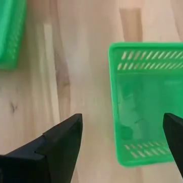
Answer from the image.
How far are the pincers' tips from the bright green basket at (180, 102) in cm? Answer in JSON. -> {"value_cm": 15.5}
